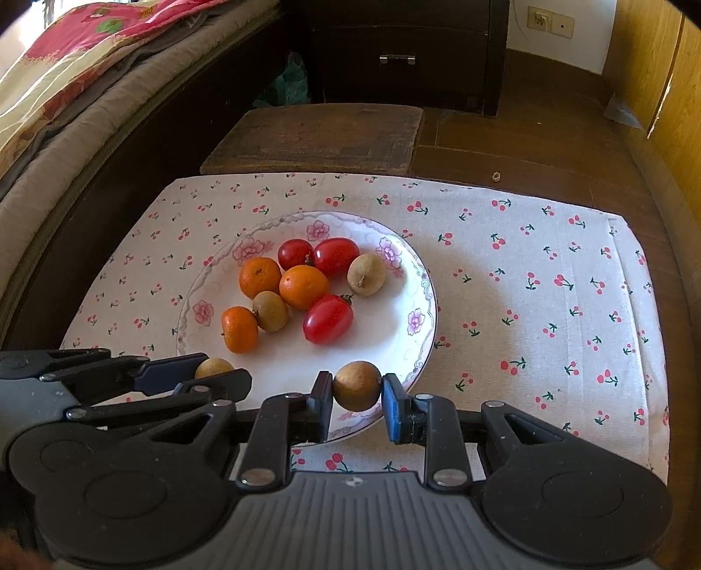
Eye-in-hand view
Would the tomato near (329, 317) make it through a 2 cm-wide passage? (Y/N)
N.
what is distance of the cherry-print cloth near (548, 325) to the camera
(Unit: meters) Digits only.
0.216
